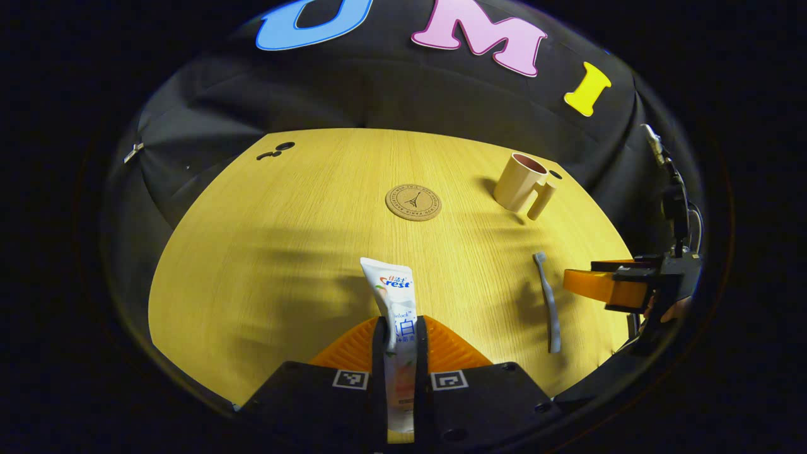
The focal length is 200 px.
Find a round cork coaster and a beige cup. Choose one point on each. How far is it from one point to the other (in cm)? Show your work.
Round cork coaster: at (412, 201), depth ≈ 32.2 cm
Beige cup: at (518, 184), depth ≈ 30.2 cm
Offset across the image ≈ 19.0 cm
Depth offset = 32.2 - 30.2 = 2.0 cm
Straight-line distance = √(offset across the image² + depth offset²) = √(19.0² + 2.0²) = 19.1 cm
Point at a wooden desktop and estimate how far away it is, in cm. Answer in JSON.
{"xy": [296, 252], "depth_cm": 23.6}
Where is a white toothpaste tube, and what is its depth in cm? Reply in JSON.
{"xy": [394, 296], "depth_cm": 13.0}
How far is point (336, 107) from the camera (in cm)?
42.6
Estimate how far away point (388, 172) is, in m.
0.376
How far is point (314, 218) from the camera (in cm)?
27.7
